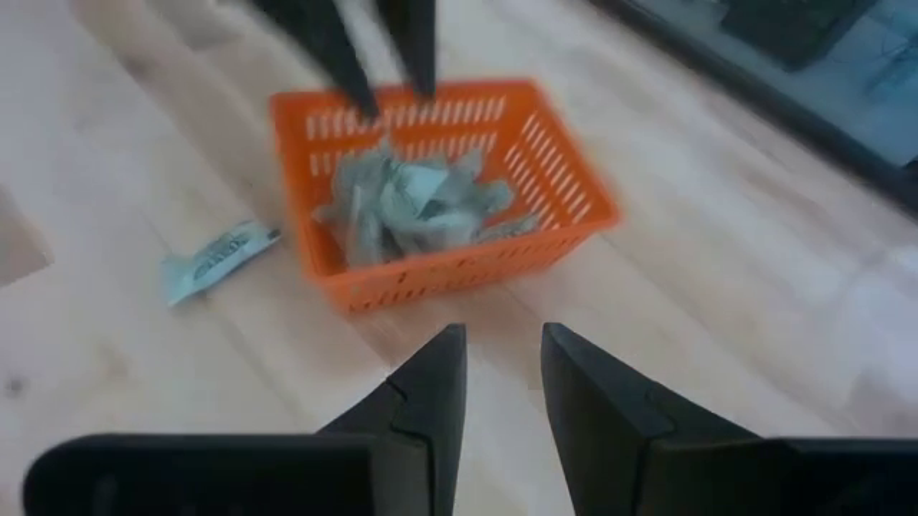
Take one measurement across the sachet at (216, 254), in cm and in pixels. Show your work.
Real span ≈ 2.0 cm
Opposite edges: (210, 241), (227, 276)
Span in pixels = sqrt((227 - 210)^2 + (276 - 241)^2) = 39 px
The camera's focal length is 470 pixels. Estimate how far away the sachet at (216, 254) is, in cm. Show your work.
Distance = focal length * real span / span in pixels = 470 * 2.0 / 39 = 24.1 cm
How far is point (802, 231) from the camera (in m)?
0.344
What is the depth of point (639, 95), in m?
0.399
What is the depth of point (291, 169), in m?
0.212
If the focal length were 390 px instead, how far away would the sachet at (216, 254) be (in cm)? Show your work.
Distance = focal length * real span / span in pixels = 390 * 2.0 / 39 = 20.0 cm
